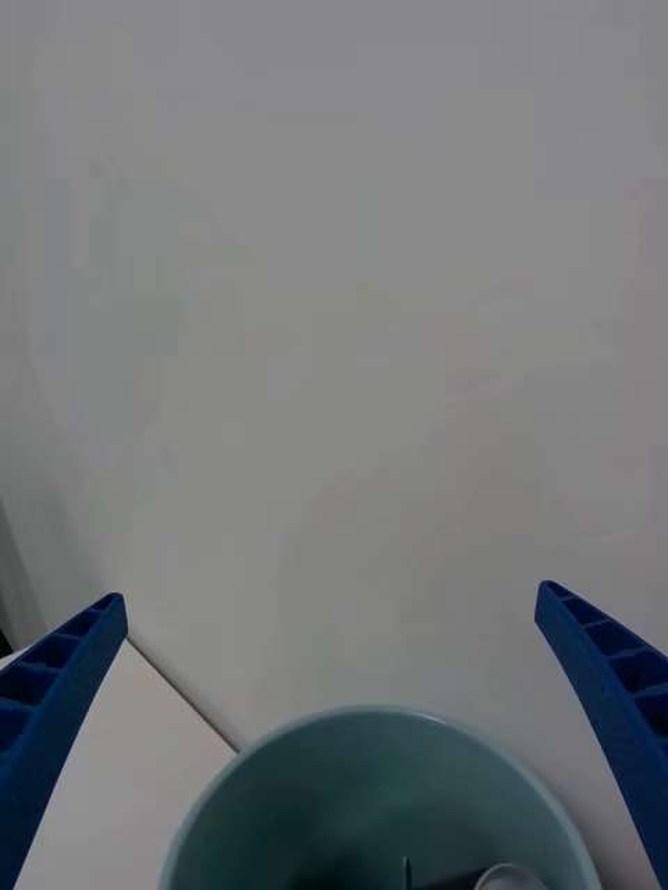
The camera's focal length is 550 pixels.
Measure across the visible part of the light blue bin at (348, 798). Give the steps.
Real size ≈ 15.4 cm
Edge pixels: (201, 798), (554, 798)
Size in the image = 554 − 201 = 353 px
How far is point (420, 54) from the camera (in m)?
0.217
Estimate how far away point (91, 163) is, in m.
0.463
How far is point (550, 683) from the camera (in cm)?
24.5
